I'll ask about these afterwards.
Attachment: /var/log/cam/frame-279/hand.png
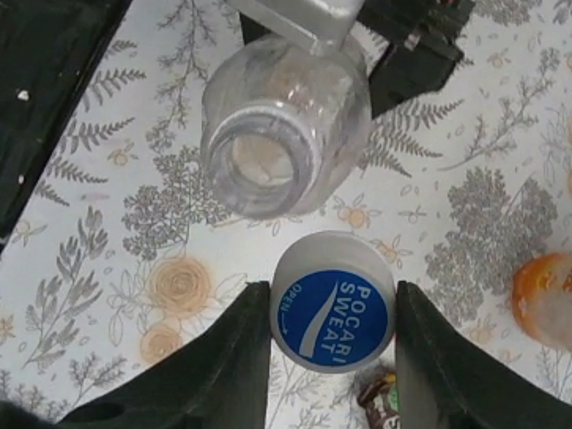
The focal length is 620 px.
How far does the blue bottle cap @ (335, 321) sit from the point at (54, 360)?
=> 0.319m
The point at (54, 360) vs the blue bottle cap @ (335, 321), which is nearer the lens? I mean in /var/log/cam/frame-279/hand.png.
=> the blue bottle cap @ (335, 321)
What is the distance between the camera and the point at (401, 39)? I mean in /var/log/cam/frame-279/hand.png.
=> 0.170m
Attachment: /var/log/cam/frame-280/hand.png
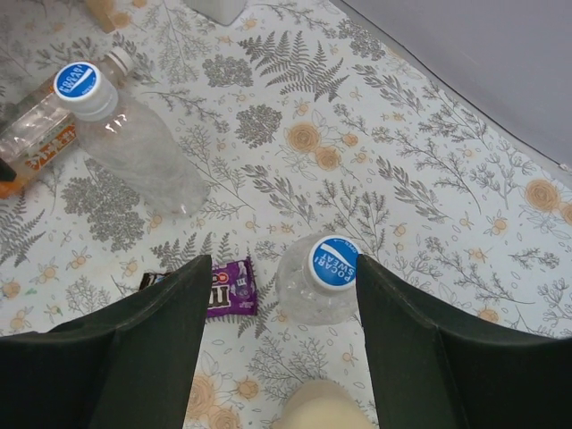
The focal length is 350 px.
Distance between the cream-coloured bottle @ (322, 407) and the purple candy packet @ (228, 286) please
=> 0.161m
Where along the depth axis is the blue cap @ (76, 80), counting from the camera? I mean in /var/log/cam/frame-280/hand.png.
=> 0.212m
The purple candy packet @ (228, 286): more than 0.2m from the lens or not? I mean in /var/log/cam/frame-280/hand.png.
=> yes
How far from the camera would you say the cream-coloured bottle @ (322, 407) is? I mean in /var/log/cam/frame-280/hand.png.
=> 0.253m
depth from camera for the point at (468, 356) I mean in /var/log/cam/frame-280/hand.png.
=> 0.057m
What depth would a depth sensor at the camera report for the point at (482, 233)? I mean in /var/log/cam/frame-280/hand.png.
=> 0.398m
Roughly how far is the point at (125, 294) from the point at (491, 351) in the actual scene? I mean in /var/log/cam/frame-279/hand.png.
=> 0.265m
